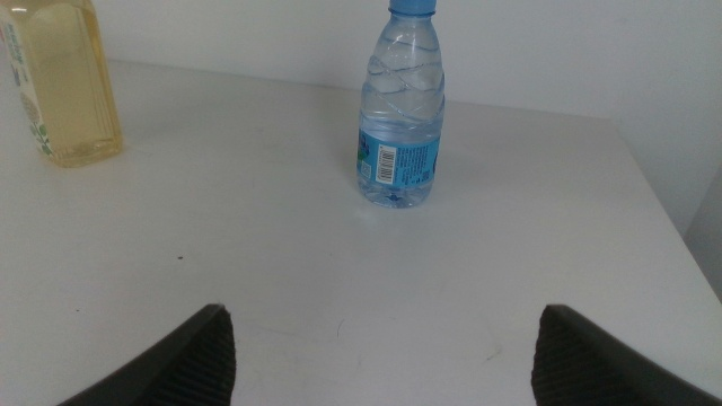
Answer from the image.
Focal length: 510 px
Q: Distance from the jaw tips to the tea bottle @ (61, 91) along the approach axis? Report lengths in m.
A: 0.310
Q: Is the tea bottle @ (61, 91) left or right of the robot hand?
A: left
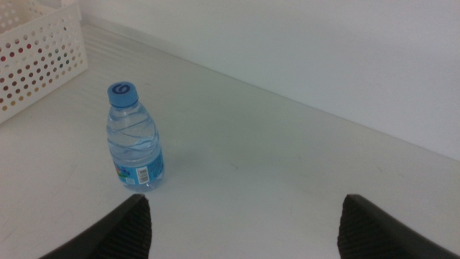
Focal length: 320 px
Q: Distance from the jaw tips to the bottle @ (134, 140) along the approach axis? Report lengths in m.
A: 0.266
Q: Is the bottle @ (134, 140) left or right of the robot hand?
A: left
